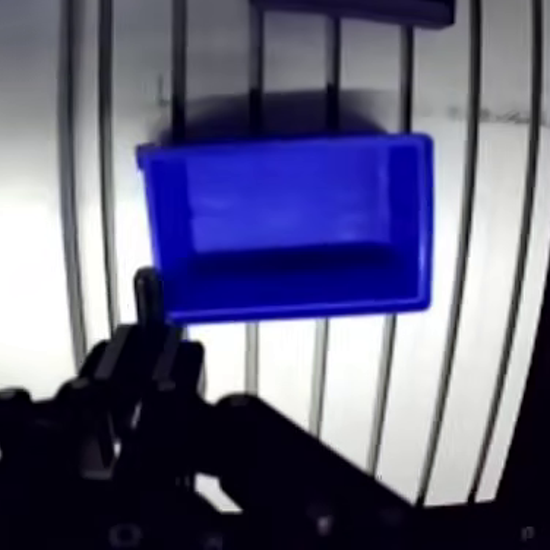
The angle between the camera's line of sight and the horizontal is 73°.
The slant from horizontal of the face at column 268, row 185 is 2°.
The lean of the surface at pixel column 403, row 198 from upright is 0°.
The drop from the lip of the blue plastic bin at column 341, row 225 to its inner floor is 67 millimeters.
